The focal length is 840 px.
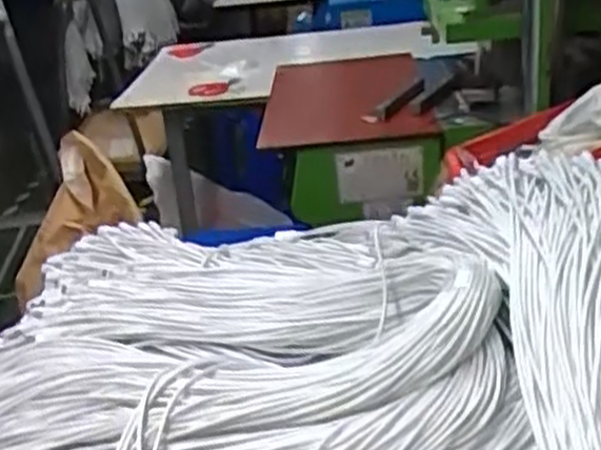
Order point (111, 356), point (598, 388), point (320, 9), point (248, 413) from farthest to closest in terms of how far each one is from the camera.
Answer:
point (320, 9) → point (111, 356) → point (248, 413) → point (598, 388)

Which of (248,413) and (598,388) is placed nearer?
(598,388)

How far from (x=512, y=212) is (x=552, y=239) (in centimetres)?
8.7

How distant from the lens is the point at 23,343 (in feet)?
2.38

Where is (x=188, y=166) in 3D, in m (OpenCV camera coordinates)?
(-0.278, -0.146, 2.085)

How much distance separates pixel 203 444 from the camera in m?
0.57

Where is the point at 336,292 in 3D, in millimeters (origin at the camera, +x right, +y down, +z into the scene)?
(32, 62, 770)

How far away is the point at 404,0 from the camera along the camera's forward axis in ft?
6.40

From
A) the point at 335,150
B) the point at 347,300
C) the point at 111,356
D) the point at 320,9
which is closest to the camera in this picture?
the point at 111,356

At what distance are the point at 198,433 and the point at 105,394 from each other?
0.09 m

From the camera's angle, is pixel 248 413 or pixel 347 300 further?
pixel 347 300

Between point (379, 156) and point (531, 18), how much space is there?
275 mm

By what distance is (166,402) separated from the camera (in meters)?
0.60

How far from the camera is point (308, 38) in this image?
187.7 centimetres

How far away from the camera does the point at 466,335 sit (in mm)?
602

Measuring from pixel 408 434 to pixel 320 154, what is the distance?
0.65 meters

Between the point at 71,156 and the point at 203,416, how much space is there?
1574mm

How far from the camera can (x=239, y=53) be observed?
64.02 inches

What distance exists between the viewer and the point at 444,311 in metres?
0.63

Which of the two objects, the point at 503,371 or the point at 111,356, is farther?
the point at 111,356

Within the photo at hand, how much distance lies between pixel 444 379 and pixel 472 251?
0.455ft

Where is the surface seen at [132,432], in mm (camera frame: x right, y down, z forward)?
(-117, 145, 576)

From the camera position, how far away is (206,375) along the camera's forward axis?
62.8 cm
